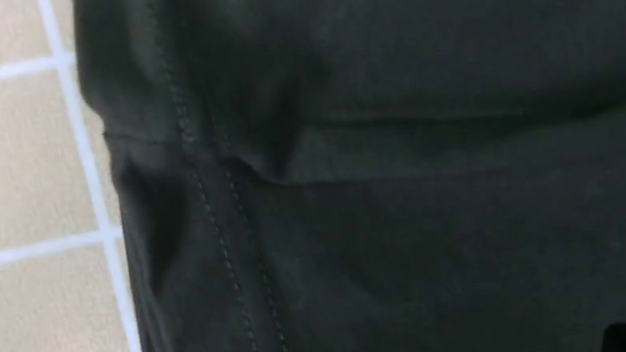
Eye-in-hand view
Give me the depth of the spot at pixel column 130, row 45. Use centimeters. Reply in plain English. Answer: The spot at pixel column 130, row 45 sits about 15.2cm away.
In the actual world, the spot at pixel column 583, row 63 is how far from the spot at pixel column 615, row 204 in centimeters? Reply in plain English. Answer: About 3.2cm, straight-line.
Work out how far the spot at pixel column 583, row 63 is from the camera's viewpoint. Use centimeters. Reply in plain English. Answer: It's roughly 15.3cm from the lens.
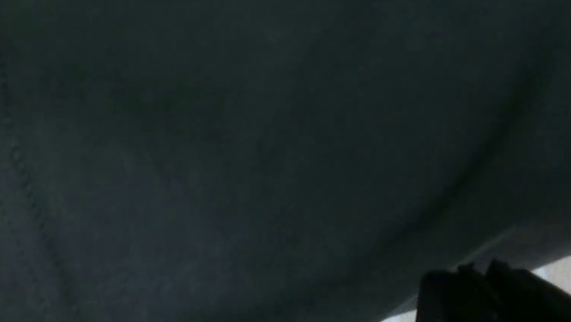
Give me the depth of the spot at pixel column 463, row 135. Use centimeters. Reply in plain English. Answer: The spot at pixel column 463, row 135 sits about 20.2cm away.
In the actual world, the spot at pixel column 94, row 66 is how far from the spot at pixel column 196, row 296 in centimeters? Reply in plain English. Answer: About 6.6cm, straight-line.
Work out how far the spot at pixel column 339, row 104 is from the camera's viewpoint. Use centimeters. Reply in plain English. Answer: It's roughly 19.2cm from the lens.
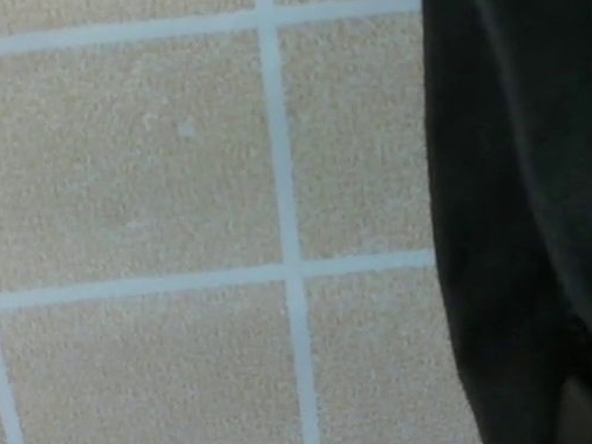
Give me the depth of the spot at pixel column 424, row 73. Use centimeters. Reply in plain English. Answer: The spot at pixel column 424, row 73 sits about 14.9cm away.
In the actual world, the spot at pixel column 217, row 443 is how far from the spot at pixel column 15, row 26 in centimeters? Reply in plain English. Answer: About 7.5cm, straight-line.
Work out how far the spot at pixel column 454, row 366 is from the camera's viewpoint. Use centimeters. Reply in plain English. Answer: It's roughly 17.0cm from the lens.
